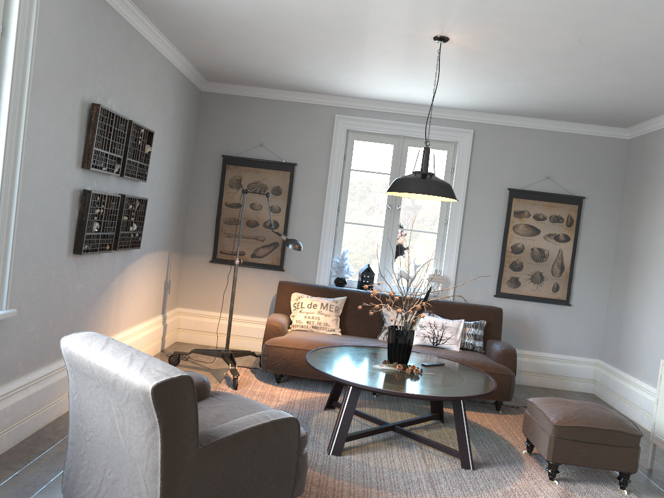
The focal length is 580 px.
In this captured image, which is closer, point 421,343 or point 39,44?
point 39,44

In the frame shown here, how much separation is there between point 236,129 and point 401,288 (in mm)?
2411

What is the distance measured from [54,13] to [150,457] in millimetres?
2415

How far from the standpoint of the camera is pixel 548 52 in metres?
3.91

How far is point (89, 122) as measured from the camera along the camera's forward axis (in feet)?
11.8

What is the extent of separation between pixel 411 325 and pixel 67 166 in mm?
2406

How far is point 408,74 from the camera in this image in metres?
4.82

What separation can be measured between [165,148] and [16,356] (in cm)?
250

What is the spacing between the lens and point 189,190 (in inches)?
238

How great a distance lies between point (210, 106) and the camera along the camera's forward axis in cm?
604

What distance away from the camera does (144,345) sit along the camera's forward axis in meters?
5.07

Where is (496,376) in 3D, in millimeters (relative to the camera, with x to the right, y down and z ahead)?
(1345, 1073, 4703)

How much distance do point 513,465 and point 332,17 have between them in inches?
122

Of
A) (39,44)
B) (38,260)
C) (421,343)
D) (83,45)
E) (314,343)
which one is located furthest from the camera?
(421,343)

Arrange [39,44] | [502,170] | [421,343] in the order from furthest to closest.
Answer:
1. [502,170]
2. [421,343]
3. [39,44]

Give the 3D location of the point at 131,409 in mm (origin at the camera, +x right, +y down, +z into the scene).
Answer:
(-740, 608, 2128)

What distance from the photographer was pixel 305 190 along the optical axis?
6032 millimetres

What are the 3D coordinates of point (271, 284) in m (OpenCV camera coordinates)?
(-0.64, 0.41, 6.07)

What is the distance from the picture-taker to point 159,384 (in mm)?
2014

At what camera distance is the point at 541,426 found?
3581 mm

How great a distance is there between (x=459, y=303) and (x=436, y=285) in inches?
17.9

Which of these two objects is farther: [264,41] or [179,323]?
[179,323]

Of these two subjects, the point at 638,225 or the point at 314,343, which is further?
the point at 638,225
